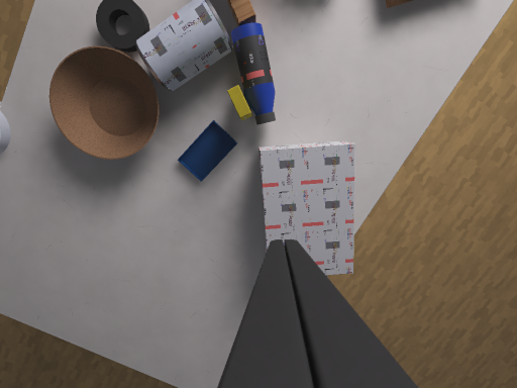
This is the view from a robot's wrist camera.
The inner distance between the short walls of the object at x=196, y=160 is 83 mm.
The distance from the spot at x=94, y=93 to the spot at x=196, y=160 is 181 mm.
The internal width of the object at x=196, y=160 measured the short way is 49 mm.
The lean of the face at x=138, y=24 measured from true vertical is 88°.
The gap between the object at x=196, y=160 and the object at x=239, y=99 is 31 mm.
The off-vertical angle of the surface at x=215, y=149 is 90°.
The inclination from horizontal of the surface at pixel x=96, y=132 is 47°.
